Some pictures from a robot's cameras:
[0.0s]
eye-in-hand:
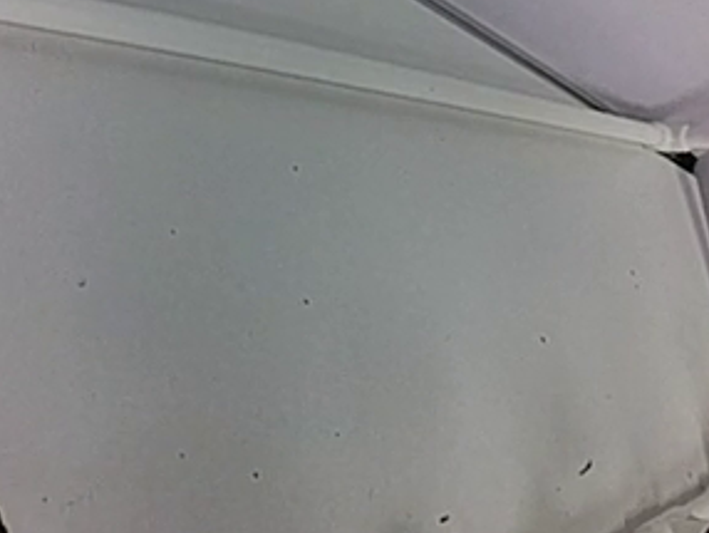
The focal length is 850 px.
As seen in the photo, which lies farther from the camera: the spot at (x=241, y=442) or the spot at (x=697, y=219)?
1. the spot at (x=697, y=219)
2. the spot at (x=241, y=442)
1
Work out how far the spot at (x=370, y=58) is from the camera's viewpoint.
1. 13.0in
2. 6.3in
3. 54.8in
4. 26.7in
4
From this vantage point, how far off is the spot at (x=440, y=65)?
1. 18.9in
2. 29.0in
2
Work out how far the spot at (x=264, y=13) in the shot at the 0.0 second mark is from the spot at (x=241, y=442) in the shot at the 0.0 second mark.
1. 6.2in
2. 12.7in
2
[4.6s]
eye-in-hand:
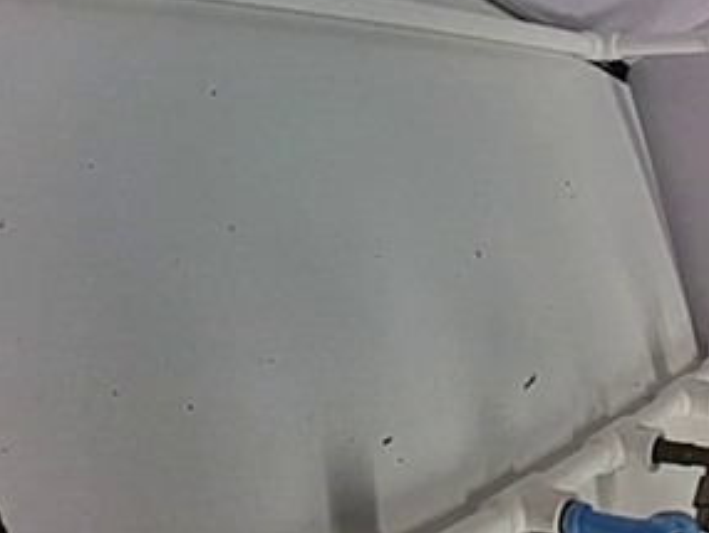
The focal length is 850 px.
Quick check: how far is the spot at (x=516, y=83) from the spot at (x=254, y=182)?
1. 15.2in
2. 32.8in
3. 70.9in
1
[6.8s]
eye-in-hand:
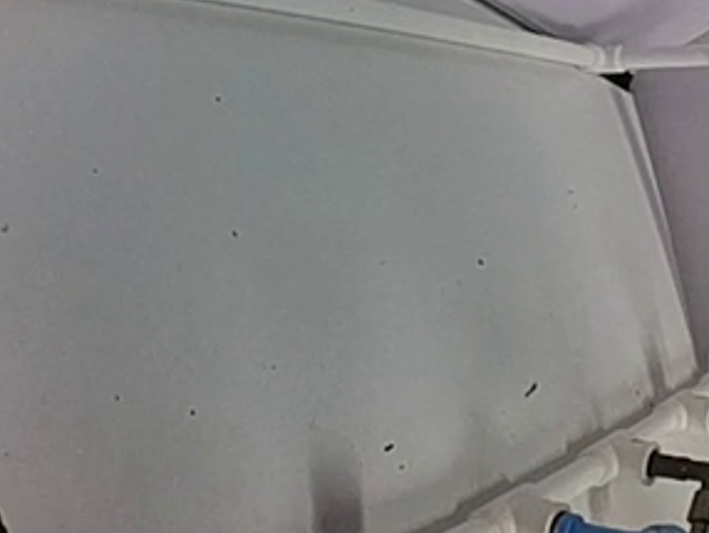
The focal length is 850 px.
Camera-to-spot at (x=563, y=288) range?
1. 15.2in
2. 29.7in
2
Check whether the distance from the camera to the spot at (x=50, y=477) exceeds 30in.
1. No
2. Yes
1
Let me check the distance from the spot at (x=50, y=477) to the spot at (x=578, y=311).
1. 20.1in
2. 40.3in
1
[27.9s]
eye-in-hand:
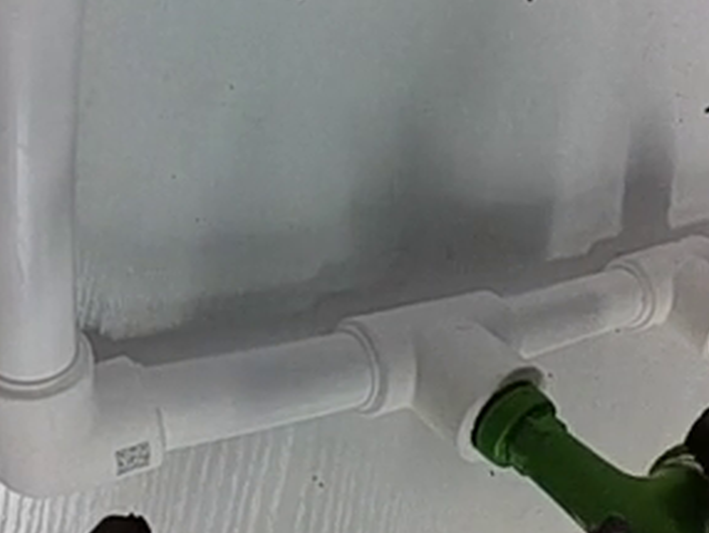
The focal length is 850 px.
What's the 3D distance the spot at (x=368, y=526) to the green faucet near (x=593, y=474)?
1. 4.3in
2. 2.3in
1
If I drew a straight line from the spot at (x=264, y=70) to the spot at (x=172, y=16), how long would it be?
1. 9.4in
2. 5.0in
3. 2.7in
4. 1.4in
4
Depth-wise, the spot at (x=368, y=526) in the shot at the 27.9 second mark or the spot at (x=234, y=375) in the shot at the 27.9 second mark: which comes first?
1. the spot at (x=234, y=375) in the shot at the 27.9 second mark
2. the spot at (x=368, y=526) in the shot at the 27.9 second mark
1
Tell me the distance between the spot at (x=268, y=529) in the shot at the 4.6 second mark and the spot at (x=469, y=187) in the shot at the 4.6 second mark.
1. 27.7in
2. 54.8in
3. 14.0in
3
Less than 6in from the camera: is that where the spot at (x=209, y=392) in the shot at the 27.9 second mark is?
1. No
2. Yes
1
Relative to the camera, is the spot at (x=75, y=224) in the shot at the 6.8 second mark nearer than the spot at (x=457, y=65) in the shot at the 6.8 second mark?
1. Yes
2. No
1
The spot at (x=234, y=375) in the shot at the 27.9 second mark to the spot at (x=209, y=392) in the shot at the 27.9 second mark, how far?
0.4in.
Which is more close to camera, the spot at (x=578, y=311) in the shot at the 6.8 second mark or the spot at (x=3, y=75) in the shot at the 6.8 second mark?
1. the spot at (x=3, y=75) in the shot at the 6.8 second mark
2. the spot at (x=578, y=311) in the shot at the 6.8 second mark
1
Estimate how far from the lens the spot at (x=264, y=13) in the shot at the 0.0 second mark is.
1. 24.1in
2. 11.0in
1
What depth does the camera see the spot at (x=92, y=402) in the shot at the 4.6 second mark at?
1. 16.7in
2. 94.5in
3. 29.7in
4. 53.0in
1
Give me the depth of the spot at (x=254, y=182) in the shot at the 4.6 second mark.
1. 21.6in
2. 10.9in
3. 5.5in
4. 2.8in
1
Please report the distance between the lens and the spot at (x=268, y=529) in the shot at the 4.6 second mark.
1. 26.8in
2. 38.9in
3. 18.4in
3
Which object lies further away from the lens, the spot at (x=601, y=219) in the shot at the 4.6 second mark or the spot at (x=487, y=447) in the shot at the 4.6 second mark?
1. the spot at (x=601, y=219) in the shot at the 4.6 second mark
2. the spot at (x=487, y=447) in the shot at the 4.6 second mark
1
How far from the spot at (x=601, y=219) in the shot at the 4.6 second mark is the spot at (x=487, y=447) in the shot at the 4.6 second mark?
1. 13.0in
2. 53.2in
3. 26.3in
1
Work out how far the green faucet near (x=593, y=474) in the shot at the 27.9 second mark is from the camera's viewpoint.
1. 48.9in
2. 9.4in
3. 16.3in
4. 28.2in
2
